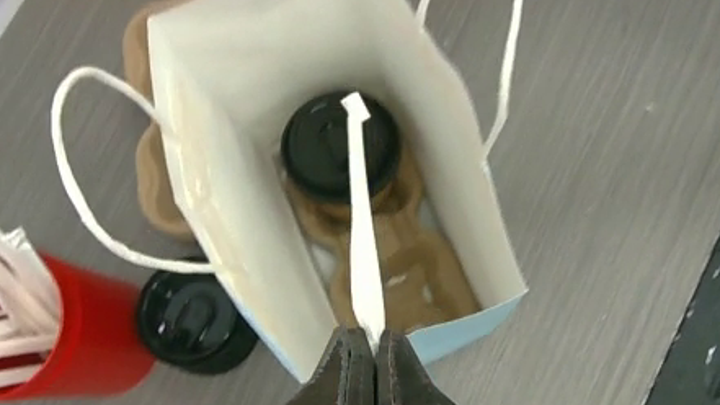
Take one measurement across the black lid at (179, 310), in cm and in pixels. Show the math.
True size: about 9.4 cm
Edges: (155, 274), (221, 371)
Size in pixels = sqrt((221 - 155)^2 + (371 - 274)^2) = 117 px
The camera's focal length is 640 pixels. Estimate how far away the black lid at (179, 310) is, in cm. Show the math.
Depth = focal length * true size / size in pixels = 640 * 9.4 / 117 = 51.4 cm
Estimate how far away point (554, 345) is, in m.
0.538
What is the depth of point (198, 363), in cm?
49.0
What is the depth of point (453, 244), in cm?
51.6
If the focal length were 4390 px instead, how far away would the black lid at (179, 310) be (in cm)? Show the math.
Depth = focal length * true size / size in pixels = 4390 * 9.4 / 117 = 352.7 cm
